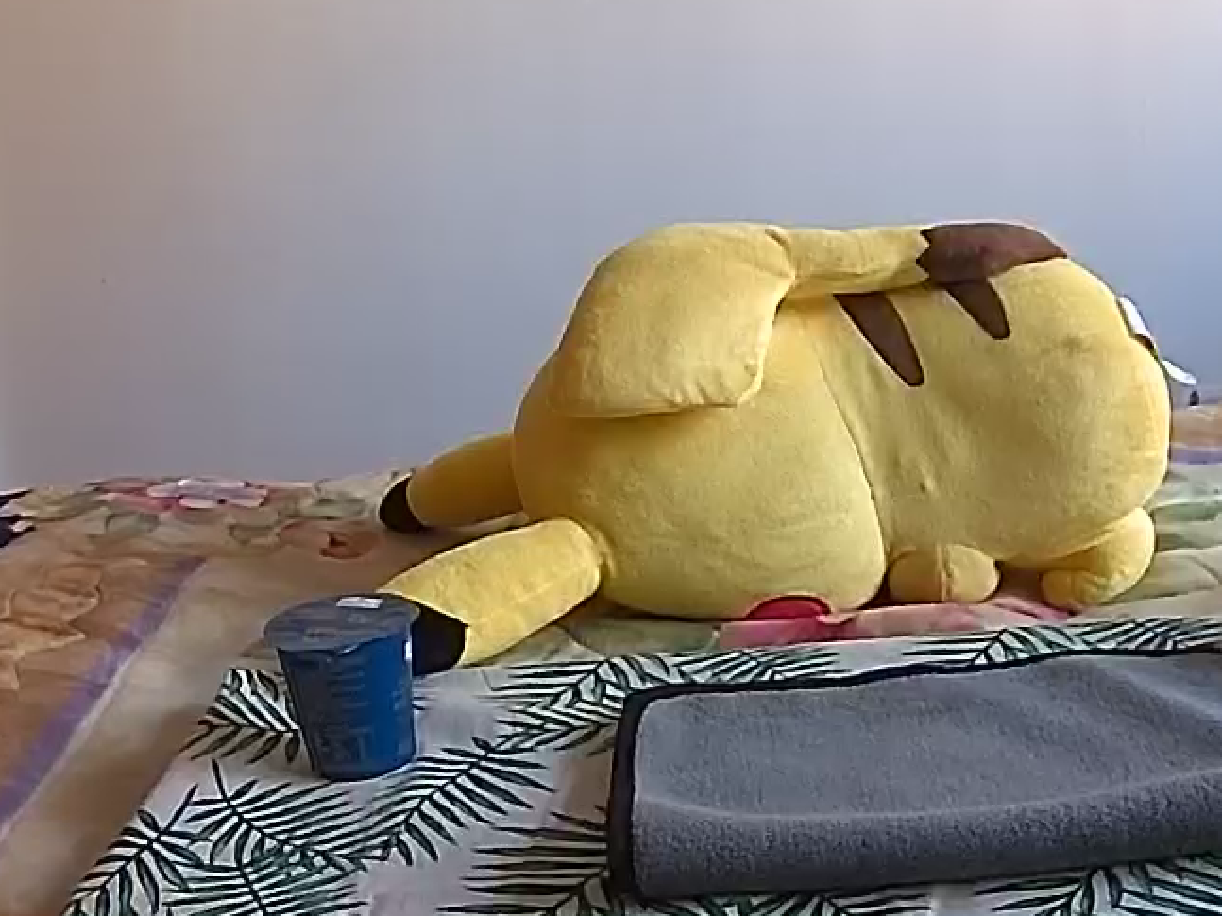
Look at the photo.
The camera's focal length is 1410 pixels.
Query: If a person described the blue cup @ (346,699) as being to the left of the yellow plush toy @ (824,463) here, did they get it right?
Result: Yes
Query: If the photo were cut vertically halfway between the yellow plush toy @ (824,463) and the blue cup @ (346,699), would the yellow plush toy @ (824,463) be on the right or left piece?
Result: Right
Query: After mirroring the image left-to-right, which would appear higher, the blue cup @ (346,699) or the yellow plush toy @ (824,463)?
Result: The yellow plush toy
